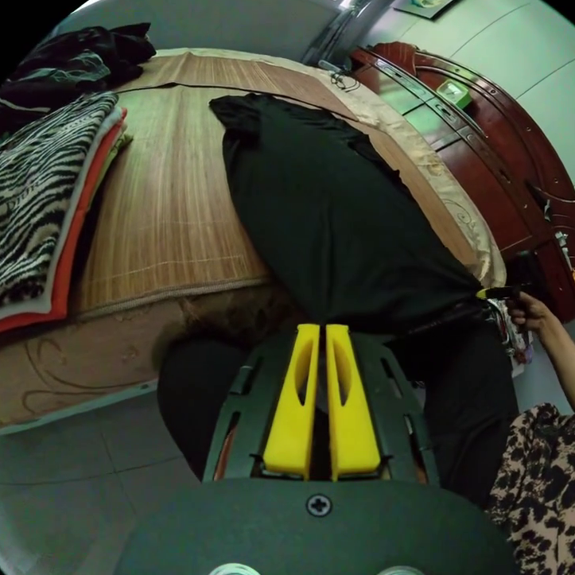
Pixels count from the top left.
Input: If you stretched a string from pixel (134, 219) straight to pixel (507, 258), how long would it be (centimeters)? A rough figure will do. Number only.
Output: 130
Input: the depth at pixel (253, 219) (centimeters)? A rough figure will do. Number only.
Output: 36
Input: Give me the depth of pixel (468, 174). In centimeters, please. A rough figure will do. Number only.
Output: 85
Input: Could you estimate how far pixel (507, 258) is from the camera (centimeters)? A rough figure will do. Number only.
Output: 72
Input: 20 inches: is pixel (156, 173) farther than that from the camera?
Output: No.
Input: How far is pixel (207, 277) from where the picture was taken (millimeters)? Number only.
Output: 303
